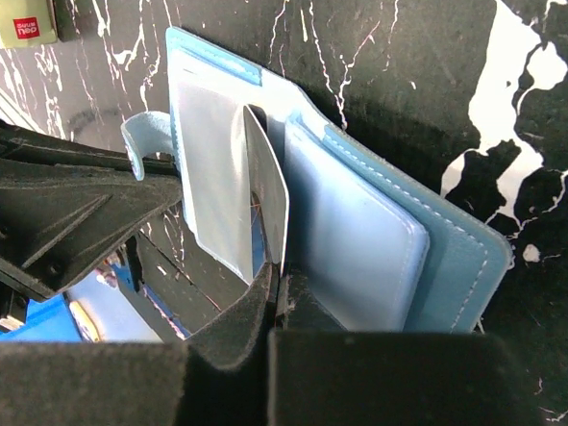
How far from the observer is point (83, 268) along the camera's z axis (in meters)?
0.206

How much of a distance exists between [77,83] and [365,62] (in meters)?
0.238

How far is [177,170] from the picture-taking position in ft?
0.688

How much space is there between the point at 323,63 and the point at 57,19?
22.1 centimetres

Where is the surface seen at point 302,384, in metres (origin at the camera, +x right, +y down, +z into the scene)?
(0.001, 0.013, 0.031)

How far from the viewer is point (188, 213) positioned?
212mm

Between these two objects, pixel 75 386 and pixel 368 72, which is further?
pixel 368 72

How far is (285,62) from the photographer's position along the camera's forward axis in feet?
0.443

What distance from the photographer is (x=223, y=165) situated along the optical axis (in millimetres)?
174

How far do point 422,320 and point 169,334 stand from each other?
11.57 inches

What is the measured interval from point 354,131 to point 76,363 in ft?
0.349

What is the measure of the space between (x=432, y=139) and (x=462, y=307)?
0.043 meters

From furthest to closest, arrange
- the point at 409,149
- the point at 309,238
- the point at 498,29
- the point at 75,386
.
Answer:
the point at 309,238 > the point at 409,149 > the point at 498,29 > the point at 75,386

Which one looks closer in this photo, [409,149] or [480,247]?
[480,247]

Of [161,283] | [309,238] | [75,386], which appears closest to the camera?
[75,386]

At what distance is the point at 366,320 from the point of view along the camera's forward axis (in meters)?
0.123

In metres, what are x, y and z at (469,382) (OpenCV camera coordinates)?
(0.014, 0.013, 0.030)

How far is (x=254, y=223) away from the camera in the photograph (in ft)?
0.558

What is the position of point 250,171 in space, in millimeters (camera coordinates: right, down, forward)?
(-13, -16, 162)

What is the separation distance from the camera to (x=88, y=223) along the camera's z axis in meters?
0.201

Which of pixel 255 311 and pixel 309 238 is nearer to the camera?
pixel 255 311

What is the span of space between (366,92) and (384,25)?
1.8 cm

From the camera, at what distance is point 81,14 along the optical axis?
237 mm
